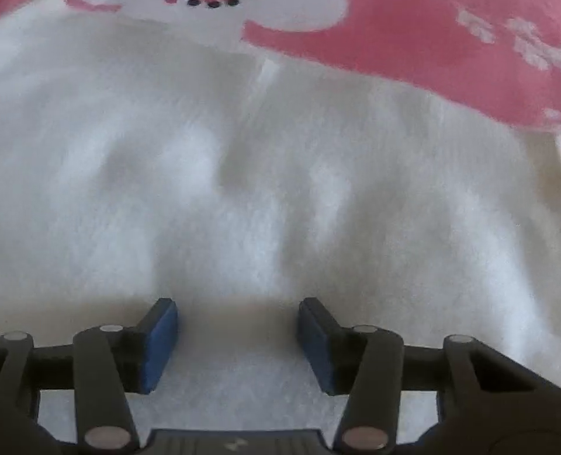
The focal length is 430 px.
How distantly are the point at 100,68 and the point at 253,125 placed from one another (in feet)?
0.330

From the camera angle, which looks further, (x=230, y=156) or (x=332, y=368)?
(x=230, y=156)

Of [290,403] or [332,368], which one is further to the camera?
[290,403]

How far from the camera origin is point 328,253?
0.169 metres

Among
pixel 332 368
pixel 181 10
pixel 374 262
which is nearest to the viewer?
pixel 332 368

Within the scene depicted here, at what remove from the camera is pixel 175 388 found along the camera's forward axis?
0.137 meters

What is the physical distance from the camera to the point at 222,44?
0.241m

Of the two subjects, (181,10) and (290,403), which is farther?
(181,10)

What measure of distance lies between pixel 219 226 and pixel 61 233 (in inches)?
2.59

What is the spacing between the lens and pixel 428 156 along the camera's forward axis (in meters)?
0.210

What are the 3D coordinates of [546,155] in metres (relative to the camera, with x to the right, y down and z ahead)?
(0.154, -0.039, 0.216)

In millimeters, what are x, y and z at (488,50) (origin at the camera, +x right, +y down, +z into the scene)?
(170, -139, 303)

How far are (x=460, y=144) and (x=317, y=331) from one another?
151mm

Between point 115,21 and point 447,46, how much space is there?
0.243 metres

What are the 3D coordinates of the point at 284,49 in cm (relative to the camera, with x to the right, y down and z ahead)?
(0.4, -12.2, 28.2)

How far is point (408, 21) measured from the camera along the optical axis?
12.30 inches

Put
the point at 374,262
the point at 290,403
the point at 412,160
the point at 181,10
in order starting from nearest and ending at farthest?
the point at 290,403, the point at 374,262, the point at 412,160, the point at 181,10

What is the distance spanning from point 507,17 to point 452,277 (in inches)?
12.27

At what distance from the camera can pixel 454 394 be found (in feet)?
0.236

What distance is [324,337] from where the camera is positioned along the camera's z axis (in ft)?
0.348

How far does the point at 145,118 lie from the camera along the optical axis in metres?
0.201

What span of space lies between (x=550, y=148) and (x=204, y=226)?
20.0 centimetres

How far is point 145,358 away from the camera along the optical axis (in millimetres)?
96
